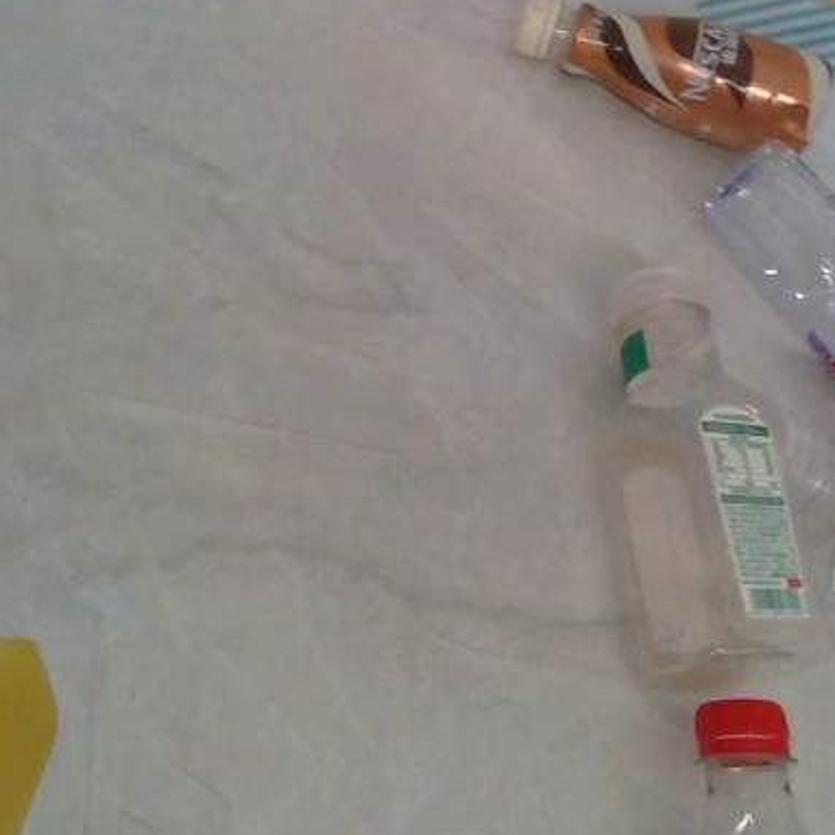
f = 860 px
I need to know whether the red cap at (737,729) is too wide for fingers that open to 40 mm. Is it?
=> No.
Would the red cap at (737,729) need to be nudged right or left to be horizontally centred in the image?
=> Left.
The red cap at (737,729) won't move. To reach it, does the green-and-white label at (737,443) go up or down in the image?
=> Down.
